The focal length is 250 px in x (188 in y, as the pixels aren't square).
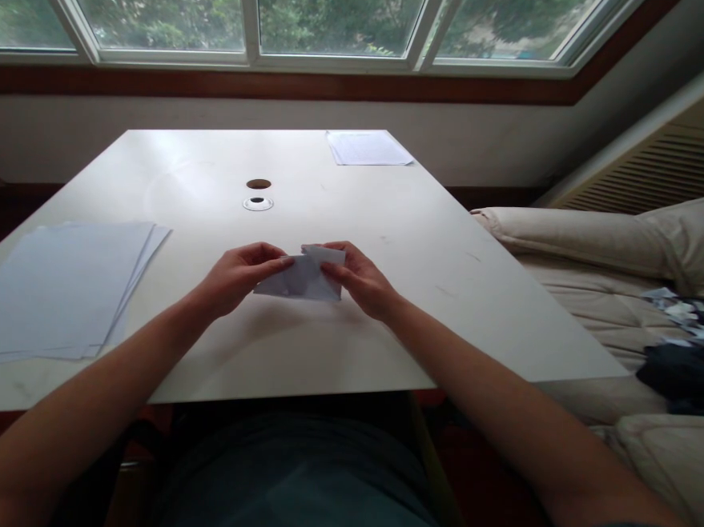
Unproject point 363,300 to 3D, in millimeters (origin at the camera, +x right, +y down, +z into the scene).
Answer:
(10, 53, 284)

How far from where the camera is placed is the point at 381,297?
286 millimetres

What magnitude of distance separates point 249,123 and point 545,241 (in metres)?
1.54

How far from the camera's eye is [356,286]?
0.899 ft

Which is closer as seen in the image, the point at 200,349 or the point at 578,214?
the point at 200,349

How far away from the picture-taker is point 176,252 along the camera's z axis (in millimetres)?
372

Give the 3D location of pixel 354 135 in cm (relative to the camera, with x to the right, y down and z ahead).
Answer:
(0.7, -57.8, 85.4)

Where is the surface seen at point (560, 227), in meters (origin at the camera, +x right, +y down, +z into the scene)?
(0.712, -0.175, 1.098)

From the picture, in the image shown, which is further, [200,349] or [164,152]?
[164,152]

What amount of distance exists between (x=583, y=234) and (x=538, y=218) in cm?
15.8

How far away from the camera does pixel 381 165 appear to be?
2.383ft

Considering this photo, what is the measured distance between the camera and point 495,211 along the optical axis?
1.11m

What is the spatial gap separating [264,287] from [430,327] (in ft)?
0.64

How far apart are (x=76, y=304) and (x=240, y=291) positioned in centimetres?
25.3

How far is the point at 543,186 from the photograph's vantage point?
220.0 centimetres

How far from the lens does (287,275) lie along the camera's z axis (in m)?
0.31

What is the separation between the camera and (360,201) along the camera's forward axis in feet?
1.90

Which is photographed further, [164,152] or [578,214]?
[578,214]

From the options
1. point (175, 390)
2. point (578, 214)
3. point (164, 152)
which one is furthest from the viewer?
point (578, 214)

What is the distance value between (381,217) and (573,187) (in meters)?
1.75

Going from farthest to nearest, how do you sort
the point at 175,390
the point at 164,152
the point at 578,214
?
the point at 578,214, the point at 164,152, the point at 175,390

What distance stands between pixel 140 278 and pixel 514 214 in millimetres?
1218

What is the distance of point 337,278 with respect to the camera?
26.8 cm
